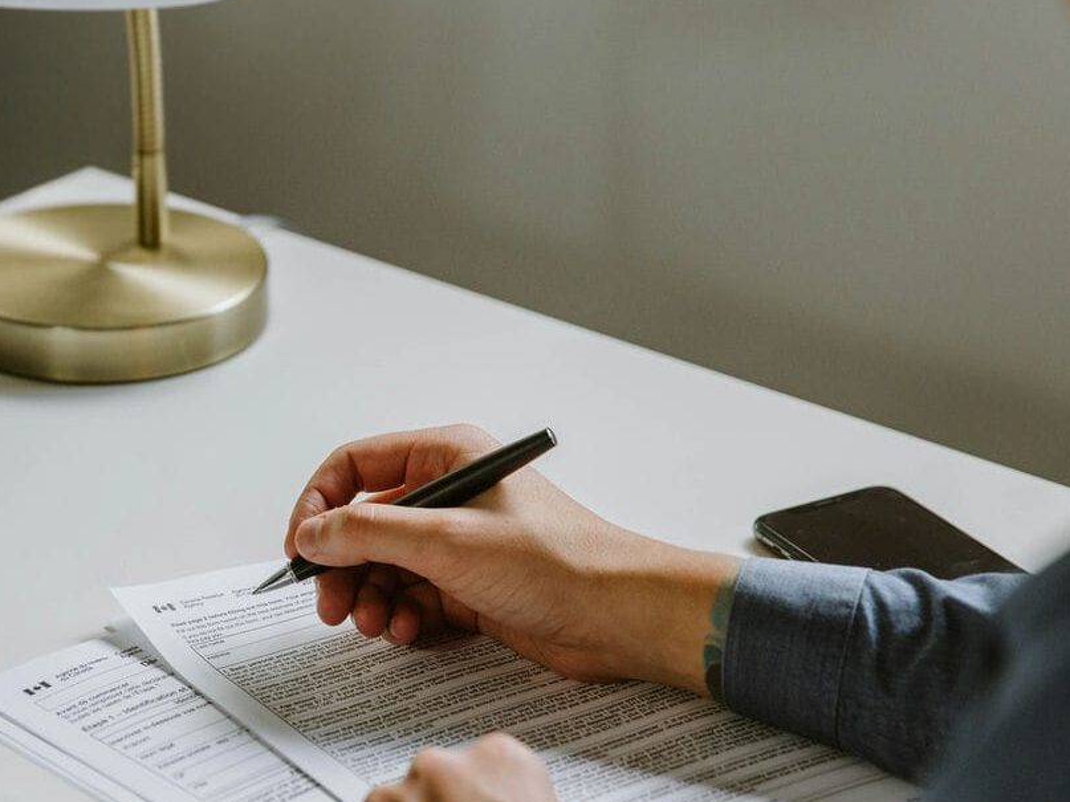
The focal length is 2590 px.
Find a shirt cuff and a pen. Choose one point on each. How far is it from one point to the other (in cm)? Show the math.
Shirt cuff: at (790, 643), depth ≈ 95.3 cm
Pen: at (439, 497), depth ≈ 101.8 cm
Offset in the image plane ≈ 13.3 cm
Depth offset = 101.8 - 95.3 = 6.5 cm
Total distance = √(offset in the image plane² + depth offset²) = √(13.3² + 6.5²) = 14.8 cm
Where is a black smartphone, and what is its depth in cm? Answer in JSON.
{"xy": [878, 536], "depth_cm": 106.3}
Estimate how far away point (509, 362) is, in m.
1.243
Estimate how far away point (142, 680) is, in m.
0.985
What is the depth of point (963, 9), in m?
1.354
